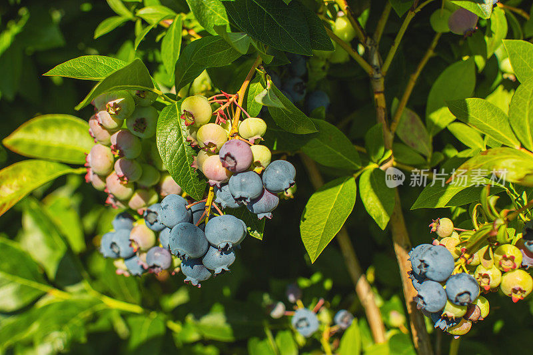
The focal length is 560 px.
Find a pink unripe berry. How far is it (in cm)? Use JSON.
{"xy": [236, 156], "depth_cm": 19.1}
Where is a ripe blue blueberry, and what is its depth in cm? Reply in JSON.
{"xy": [225, 231], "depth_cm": 19.8}
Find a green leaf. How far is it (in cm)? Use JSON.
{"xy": [178, 151], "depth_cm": 20.9}
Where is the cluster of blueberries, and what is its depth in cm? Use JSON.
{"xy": [183, 216], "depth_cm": 20.9}
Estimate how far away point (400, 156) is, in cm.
26.0
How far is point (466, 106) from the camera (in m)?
0.213
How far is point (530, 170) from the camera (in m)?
0.178
